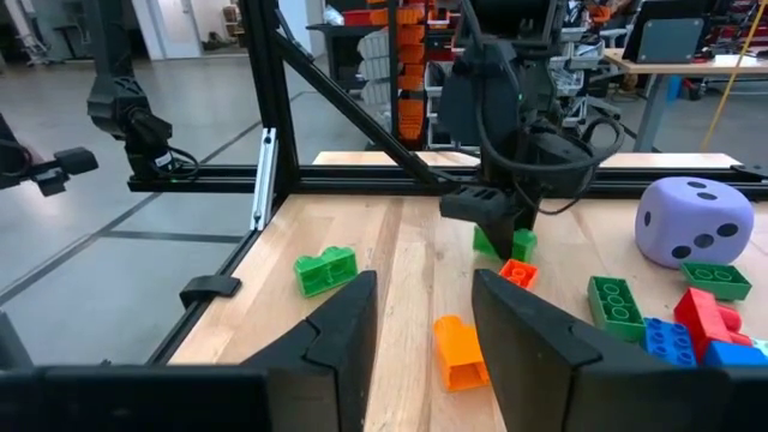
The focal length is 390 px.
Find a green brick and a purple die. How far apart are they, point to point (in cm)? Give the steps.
Green brick: at (617, 316), depth ~ 33.9 cm
Purple die: at (694, 220), depth ~ 38.8 cm
Gap across the image ~ 13.7 cm
Depth gap = 38.8 - 33.9 = 4.9 cm
Straight-line distance = sqrt(gap across the image**2 + depth gap**2) = sqrt(13.7**2 + 4.9**2) = 14.5 cm
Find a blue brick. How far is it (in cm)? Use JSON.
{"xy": [667, 343], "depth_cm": 30.9}
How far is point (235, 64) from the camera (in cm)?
553.5
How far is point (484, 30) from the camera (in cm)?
34.0
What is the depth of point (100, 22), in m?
0.520
